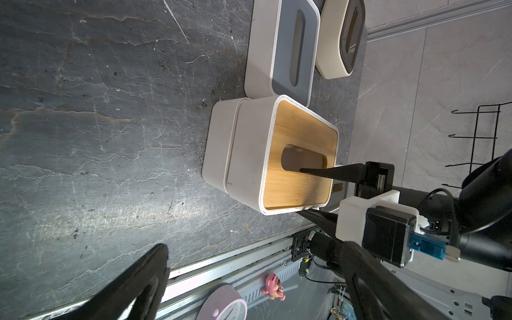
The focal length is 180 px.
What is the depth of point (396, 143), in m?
0.684
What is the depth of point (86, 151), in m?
0.175
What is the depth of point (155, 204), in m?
0.226
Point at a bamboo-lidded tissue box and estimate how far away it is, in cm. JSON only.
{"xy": [269, 138], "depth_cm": 18.3}
